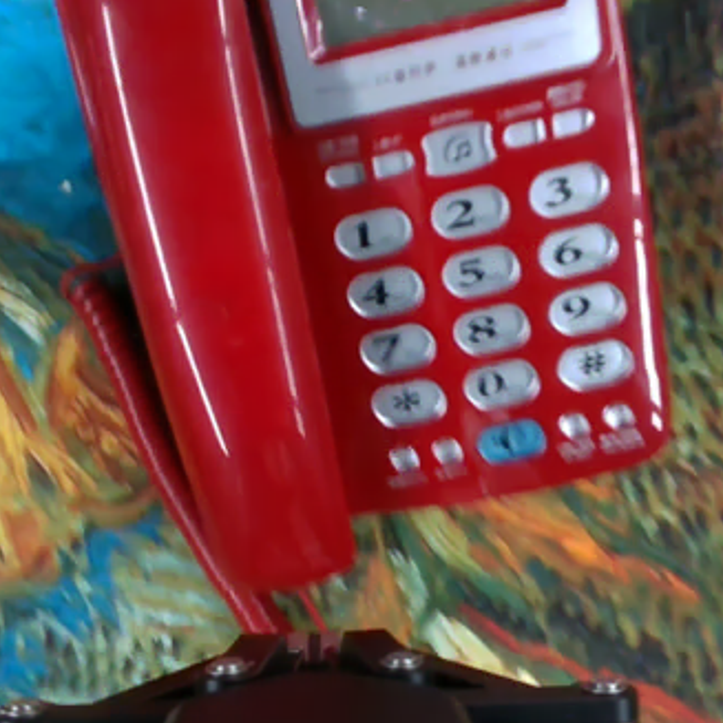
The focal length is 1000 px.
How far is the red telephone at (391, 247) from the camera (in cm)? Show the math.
Actual size ≈ 15.9 cm
Edges: (132, 291), (647, 205)
Size in pixels = √((647 - 132)² + (291 - 205)²) = 522 px
Depth = focal length × actual size / size in pixels = 1000 × 15.9 / 522 = 30.5 cm
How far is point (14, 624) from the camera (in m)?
0.366
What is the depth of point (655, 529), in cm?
35.2
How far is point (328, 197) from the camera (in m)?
0.305
